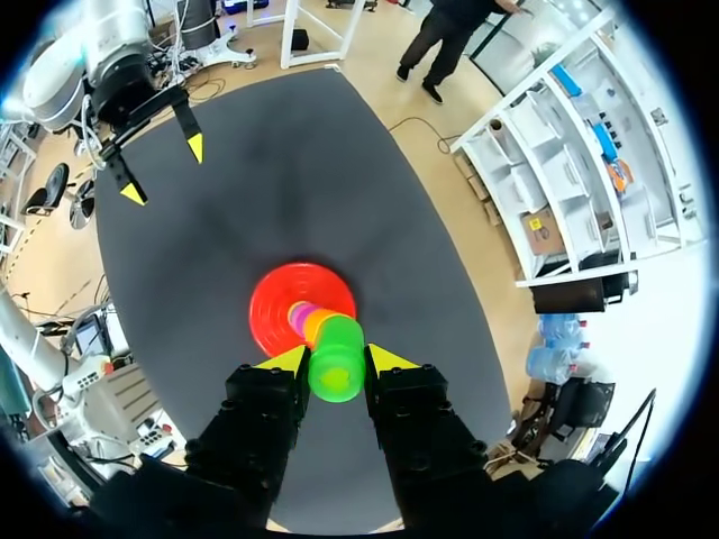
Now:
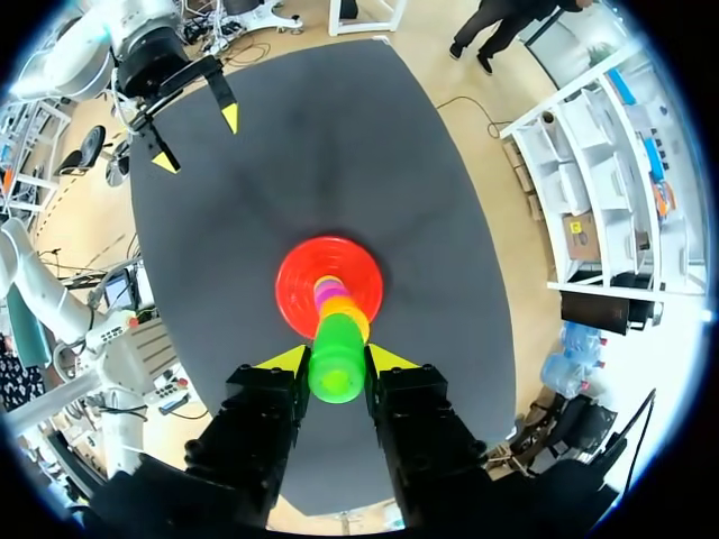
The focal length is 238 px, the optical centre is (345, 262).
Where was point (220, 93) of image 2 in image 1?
[186, 123]
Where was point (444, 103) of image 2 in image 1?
[395, 125]
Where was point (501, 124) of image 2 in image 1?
[450, 138]
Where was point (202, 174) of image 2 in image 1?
[167, 209]
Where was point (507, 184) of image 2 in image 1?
[462, 195]
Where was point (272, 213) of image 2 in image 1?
[239, 245]
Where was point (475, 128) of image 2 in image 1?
[426, 146]
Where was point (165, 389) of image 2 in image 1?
[150, 436]
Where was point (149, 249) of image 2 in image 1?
[120, 288]
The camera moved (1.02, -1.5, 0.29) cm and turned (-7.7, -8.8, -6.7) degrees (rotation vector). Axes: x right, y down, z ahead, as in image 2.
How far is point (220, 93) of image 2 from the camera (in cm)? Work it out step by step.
In image 1: (186, 123)
Lens distortion: too large to triangulate
Depth: about 19.5 cm
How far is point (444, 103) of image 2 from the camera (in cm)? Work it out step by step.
In image 1: (395, 125)
Lens distortion: too large to triangulate
Depth: about 117.5 cm
